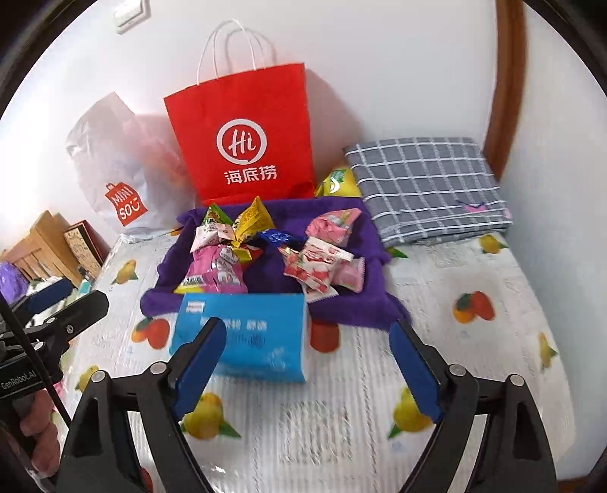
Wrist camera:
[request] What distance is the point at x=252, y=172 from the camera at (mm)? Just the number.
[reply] 383
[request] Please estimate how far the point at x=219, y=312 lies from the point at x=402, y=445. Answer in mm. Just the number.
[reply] 253
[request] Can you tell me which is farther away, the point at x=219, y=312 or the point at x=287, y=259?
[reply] point at x=287, y=259
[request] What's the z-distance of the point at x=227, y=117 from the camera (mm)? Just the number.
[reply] 300
